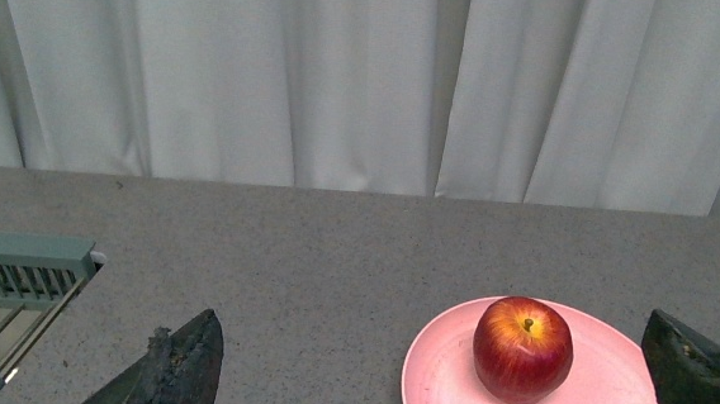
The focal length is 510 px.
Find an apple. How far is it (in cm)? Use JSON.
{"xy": [521, 343], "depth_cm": 38.3}
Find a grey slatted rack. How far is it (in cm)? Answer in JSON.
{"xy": [28, 274], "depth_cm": 56.4}
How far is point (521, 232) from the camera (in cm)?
65.8
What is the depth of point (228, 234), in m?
0.61
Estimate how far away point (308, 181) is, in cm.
71.7
